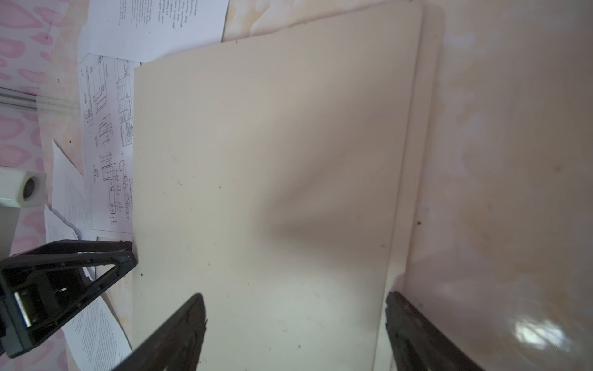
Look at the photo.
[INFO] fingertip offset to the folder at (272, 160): Left: 1 cm, up: 5 cm, forward: 5 cm
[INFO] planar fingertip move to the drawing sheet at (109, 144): Left: 25 cm, up: 1 cm
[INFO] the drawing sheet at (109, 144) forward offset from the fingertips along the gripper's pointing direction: 22 cm
